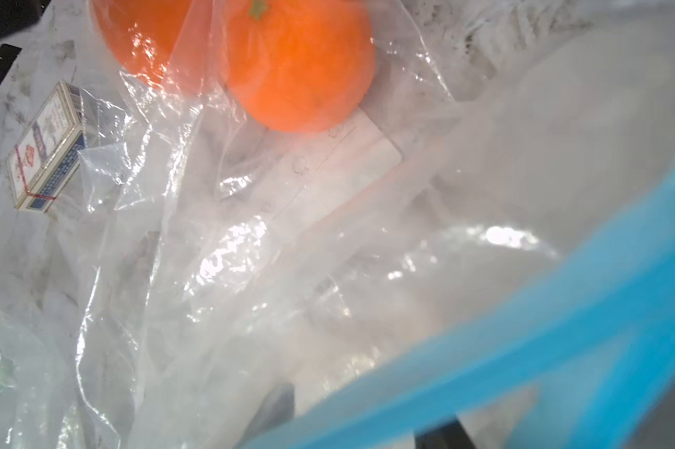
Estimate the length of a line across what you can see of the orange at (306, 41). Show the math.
Actual span ≈ 7.0 cm
Edges: (225, 41), (372, 41)
Span in the image = 372 - 225 = 147 px
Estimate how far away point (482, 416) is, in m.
0.129
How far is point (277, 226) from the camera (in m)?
0.185
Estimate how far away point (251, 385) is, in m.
0.174
